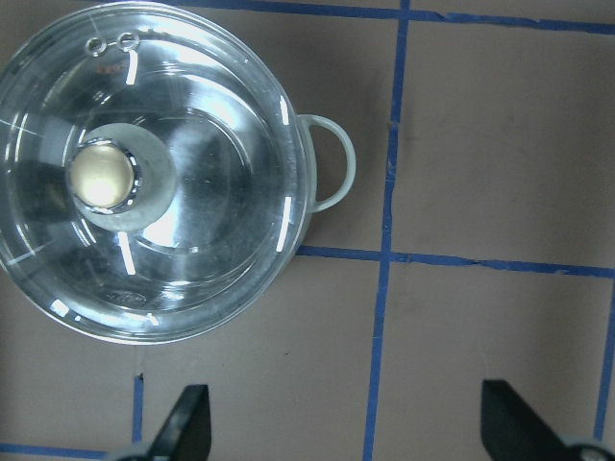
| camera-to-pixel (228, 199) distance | 409 mm. |
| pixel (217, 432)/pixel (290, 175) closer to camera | Pixel (290, 175). |
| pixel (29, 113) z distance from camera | 336 mm. |
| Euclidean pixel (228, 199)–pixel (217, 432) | 252 mm. |
